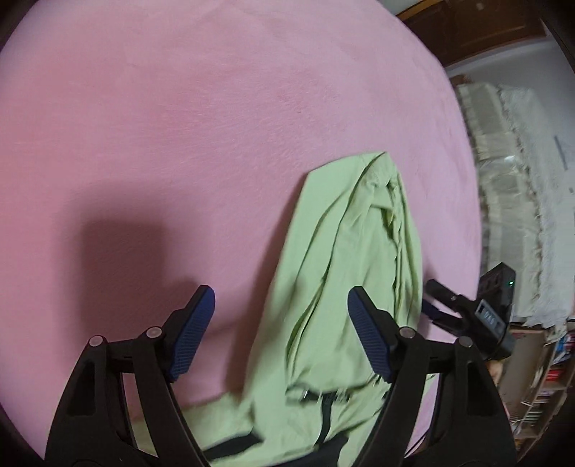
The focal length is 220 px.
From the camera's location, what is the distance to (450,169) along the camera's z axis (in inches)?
17.48

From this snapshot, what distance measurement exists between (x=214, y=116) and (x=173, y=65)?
75mm

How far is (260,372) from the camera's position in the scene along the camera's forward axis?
0.17 meters

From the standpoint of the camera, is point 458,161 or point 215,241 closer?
point 215,241

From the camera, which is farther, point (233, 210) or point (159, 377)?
point (233, 210)

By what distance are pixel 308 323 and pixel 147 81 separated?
10.48 inches

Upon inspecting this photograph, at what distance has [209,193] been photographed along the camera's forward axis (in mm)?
162

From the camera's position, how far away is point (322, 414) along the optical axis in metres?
0.20

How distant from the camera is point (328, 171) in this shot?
0.21m

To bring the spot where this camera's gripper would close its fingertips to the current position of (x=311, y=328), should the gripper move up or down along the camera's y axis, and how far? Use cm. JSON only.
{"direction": "down", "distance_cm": 5.4}

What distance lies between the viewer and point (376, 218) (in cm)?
24.4

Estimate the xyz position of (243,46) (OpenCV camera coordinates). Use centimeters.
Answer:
(-4.4, -20.8, 17.9)

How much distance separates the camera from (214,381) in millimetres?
151

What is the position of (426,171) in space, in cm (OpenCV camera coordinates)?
(27.2, -11.8, 34.8)

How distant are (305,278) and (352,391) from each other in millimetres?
186

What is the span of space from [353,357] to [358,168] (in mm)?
222

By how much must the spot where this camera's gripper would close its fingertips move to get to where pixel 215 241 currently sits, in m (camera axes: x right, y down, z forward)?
(-0.051, -0.029, 0.033)

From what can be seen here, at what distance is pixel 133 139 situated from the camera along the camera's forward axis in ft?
0.43

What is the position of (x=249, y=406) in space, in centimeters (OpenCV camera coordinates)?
(-3.2, 16.3, 16.1)

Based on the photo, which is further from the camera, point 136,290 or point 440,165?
point 440,165

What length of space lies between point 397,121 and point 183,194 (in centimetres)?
35.1

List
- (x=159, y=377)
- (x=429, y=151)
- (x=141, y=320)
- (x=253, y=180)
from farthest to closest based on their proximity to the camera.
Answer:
(x=429, y=151) > (x=253, y=180) > (x=141, y=320) > (x=159, y=377)

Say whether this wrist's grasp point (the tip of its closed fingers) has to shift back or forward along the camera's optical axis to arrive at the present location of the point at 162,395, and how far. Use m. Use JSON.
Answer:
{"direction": "back", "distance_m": 0.086}

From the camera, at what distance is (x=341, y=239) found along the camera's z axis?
0.703 feet

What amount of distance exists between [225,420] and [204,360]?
0.07 m

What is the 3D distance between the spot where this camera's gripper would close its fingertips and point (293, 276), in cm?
5.3

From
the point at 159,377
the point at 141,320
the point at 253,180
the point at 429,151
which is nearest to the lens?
the point at 159,377
